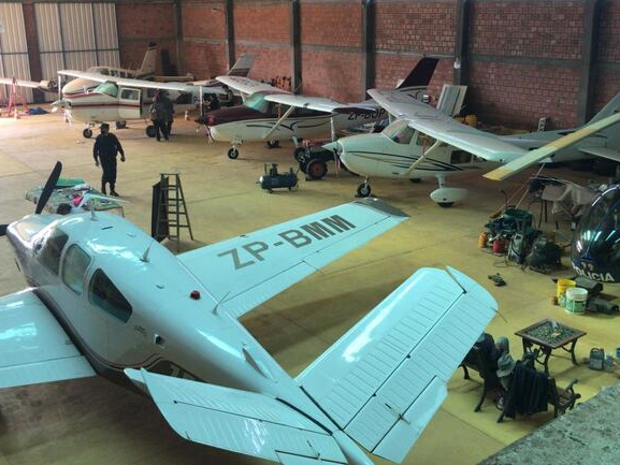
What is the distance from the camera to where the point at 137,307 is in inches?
258

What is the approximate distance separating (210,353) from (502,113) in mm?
16411

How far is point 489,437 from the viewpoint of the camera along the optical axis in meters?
6.61

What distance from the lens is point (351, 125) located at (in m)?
20.2

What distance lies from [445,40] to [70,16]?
66.6 ft

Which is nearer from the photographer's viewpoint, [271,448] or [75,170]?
[271,448]

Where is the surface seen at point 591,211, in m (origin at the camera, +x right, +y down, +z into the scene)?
(4.02, -0.31, 9.38)

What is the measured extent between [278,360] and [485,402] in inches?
101

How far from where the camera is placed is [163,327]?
6.26 m

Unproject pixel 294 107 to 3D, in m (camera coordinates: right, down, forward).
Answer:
(-0.44, -3.65, 19.56)

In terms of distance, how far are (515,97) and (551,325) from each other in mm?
13085

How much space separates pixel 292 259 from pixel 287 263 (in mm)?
125

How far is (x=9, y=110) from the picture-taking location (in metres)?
29.1

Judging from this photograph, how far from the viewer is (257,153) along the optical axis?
20.9 meters

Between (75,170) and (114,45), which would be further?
(114,45)

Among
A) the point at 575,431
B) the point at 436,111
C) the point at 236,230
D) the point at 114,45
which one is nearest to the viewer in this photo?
the point at 575,431

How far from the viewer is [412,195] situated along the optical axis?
15815 mm

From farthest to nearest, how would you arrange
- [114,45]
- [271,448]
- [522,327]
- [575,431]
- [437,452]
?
[114,45] → [522,327] → [437,452] → [271,448] → [575,431]

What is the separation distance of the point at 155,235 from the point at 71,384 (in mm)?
4790

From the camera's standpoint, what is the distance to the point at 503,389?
23.0ft

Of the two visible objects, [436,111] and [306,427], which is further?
[436,111]

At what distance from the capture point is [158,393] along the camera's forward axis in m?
4.02

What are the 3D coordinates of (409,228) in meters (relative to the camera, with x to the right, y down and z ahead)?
(2.02, -0.09, 13.38)
